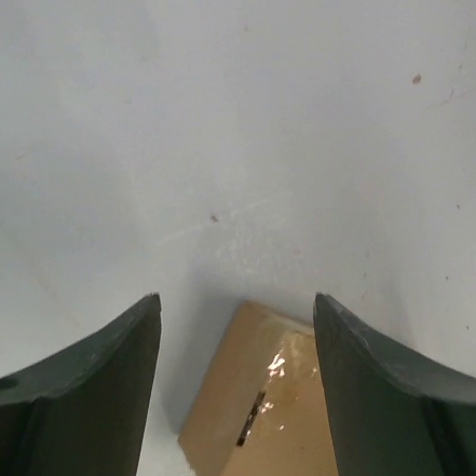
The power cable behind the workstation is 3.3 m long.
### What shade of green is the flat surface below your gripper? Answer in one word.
White

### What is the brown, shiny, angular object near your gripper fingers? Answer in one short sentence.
It looks like a box, only partly in view.

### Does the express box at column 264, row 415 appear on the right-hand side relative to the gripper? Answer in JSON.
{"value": true}

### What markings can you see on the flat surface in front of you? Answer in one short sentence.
It has small scattered specks and faint scratches.

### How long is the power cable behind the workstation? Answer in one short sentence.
The power cable is 3.3 m long.

